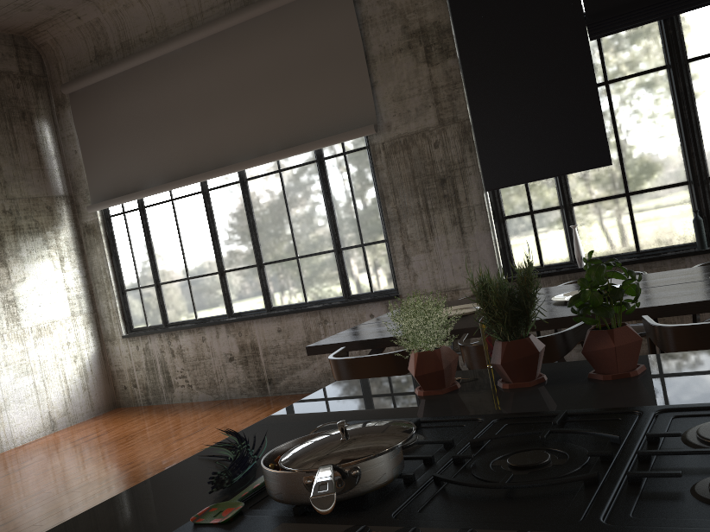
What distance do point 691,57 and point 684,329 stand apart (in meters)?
3.91

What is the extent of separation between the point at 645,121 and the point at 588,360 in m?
5.68

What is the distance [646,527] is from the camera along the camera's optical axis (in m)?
1.03

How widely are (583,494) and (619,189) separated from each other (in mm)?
6432

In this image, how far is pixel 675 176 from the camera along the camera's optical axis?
694cm

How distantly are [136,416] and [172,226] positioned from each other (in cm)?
247

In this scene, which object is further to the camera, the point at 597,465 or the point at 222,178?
the point at 222,178

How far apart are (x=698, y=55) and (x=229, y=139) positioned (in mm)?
5025

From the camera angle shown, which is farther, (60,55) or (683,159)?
(60,55)

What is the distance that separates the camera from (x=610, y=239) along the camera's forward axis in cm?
728

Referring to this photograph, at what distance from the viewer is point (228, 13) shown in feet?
29.1

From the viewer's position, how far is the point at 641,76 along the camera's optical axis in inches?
274

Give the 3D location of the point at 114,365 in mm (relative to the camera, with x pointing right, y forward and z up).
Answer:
(-3356, 10539, -1392)

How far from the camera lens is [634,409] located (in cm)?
156

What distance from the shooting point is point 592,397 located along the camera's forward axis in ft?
5.70

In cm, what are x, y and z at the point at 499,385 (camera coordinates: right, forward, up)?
(38, 201, -31)

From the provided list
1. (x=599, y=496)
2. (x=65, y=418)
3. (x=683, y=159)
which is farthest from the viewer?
(x=65, y=418)

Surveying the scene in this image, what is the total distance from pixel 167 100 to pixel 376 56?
2.90 m

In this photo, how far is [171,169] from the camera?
953cm

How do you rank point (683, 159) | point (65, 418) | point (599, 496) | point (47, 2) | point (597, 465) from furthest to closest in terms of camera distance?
point (65, 418), point (47, 2), point (683, 159), point (597, 465), point (599, 496)

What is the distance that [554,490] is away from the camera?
123 cm

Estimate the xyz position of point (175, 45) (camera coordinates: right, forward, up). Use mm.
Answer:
(-2153, 9108, 2650)

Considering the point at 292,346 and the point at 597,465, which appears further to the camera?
the point at 292,346
